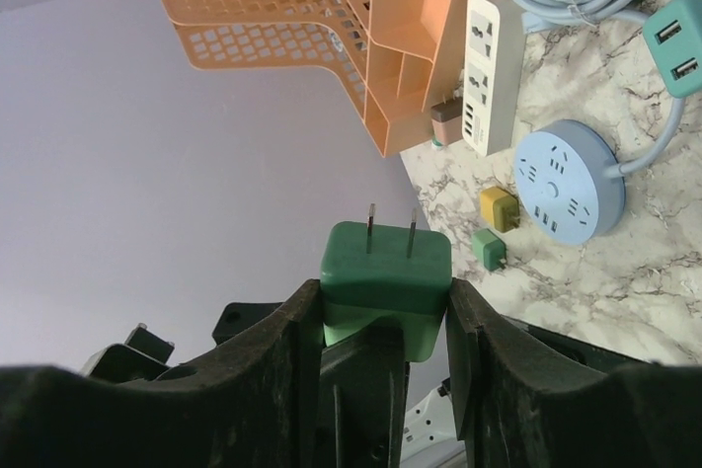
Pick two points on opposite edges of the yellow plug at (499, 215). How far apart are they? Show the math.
Actual size ≈ 5.1 cm
Edges: (499, 188), (499, 231)
Apparent size = 231 - 188 = 43 px
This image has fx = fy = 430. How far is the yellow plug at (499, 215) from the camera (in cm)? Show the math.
Depth = focal length × actual size / apparent size = 430 × 5.1 / 43 = 51.0 cm
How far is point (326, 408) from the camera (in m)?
0.163
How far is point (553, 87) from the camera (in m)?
0.368
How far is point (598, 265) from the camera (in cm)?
41.0
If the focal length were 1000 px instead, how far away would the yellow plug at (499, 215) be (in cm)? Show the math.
Depth = focal length × actual size / apparent size = 1000 × 5.1 / 43 = 118.6 cm
